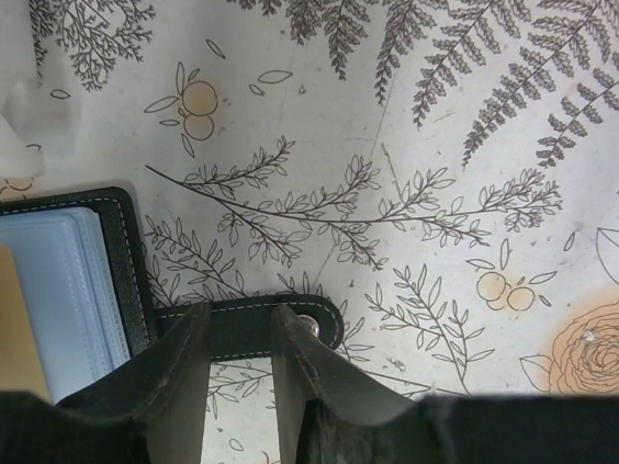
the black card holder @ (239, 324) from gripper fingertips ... 0.5 centimetres
